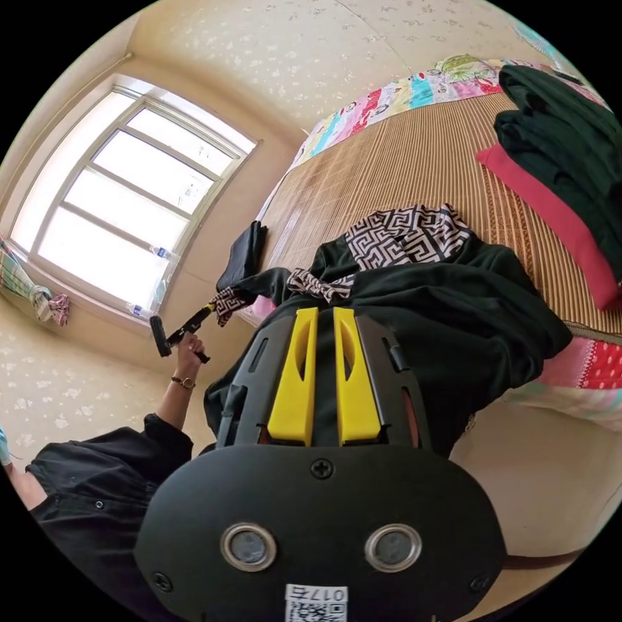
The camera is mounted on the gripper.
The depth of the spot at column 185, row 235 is 58 inches.
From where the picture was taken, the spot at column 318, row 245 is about 23 inches away.
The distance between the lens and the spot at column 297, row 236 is 28 inches.
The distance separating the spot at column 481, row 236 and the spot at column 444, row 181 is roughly 8 inches.
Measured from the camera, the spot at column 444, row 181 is 13 inches away.
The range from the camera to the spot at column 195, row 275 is 59 inches.
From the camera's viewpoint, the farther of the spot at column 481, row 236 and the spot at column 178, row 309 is the spot at column 178, row 309.
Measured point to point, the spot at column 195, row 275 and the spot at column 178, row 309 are 13 inches apart.
